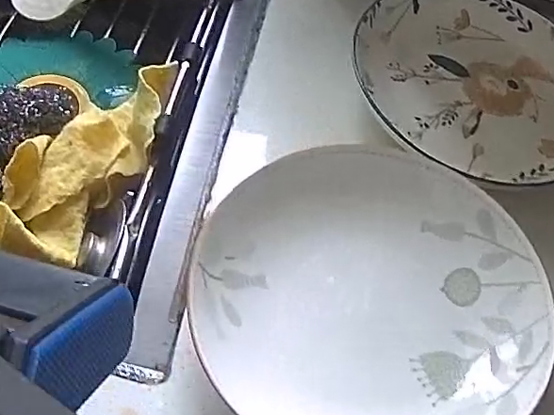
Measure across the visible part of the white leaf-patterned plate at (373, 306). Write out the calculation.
Actual size ≈ 18.8 cm
Edges: (194, 246), (549, 382)
Size in pixels = sqrt((549 - 194)^2 + (382 - 246)^2) = 380 px
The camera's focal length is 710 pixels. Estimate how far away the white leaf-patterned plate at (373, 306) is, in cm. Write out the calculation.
Depth = focal length * actual size / size in pixels = 710 * 18.8 / 380 = 35.1 cm
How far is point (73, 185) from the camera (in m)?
0.436
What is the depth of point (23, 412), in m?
0.070
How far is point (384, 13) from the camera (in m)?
0.499
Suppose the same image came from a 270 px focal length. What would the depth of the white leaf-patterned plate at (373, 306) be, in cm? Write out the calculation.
Depth = focal length * actual size / size in pixels = 270 * 18.8 / 380 = 13.4 cm
